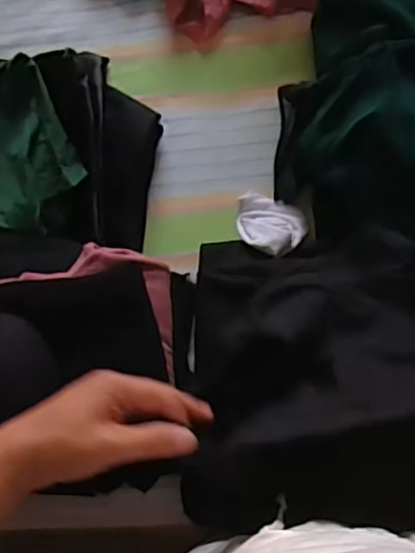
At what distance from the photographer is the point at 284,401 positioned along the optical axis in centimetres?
51.5

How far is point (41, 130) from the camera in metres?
0.77

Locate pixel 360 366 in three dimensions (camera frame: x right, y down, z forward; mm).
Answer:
(140, 83, 551)

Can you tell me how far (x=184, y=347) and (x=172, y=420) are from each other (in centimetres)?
27.6

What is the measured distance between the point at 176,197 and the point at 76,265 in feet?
0.58

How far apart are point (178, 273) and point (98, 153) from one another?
18.4 cm

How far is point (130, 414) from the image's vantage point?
406 millimetres

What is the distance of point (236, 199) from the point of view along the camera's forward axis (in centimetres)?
77.2

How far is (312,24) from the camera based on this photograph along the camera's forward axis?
0.77m

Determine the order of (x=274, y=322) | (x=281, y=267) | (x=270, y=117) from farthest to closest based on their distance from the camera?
1. (x=270, y=117)
2. (x=281, y=267)
3. (x=274, y=322)

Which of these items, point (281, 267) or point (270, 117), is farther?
point (270, 117)

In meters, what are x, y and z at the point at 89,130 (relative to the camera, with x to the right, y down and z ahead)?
(-0.140, -0.169, 0.783)

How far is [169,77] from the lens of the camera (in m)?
0.83

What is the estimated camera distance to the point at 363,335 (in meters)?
0.58

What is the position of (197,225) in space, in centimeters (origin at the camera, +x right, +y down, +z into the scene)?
(-1.0, -5.8, 77.0)

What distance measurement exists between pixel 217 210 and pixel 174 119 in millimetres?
130

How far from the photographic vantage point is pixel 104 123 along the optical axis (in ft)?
2.58

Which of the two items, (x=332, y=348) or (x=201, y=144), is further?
(x=201, y=144)

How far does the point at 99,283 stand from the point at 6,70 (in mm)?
279

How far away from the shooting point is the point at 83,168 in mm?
775

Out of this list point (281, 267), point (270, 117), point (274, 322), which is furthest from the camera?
point (270, 117)

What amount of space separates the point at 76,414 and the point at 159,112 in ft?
1.69

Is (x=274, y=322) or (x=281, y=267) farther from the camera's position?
(x=281, y=267)
